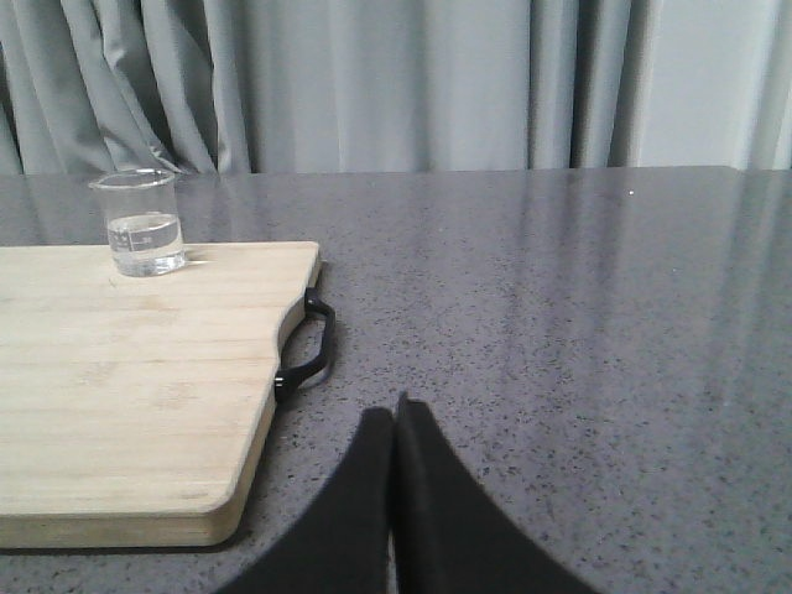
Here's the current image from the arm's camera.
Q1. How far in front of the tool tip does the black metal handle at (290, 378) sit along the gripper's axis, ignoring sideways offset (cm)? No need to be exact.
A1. 16

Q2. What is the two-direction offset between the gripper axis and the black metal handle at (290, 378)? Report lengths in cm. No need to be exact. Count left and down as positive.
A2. [+5, +7]

